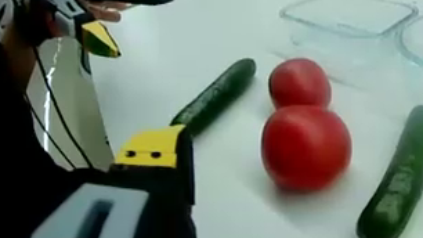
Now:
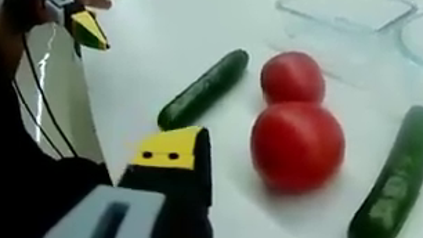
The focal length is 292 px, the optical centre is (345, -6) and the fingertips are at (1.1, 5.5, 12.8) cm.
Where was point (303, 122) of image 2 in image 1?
[310, 125]
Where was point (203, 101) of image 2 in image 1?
[214, 109]
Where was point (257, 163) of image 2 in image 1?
[268, 165]
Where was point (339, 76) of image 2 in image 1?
[343, 80]
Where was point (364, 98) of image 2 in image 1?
[368, 100]
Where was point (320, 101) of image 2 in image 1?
[325, 104]
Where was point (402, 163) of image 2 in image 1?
[407, 161]
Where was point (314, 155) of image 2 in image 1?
[321, 156]
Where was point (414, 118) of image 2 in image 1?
[417, 117]
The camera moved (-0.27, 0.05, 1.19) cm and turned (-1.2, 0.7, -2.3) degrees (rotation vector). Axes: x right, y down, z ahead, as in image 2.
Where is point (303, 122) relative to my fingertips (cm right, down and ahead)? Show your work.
Match in image 1: (310, 125)
Lens distortion: too large to triangulate
Estimated depth ~ 19.2 cm
Right of the camera ~ -3.0 cm
Down from the camera ~ 9.2 cm
From the fingertips = (right, down, depth) - fingertips = (-3.0, 9.2, 19.2) - (1.1, 5.5, 12.8) = (-4.1, 3.7, 6.4) cm
Between the fingers? no
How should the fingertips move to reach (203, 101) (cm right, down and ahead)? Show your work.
Match in image 1: (214, 109)
Lens distortion: too large to triangulate
Estimated depth ~ 27.4 cm
Right of the camera ~ -15.3 cm
Down from the camera ~ 11.7 cm
From the fingertips = (right, down, depth) - fingertips = (-15.3, 11.7, 27.4) - (1.1, 5.5, 12.8) = (-16.4, 6.2, 14.6) cm
Between the fingers? no
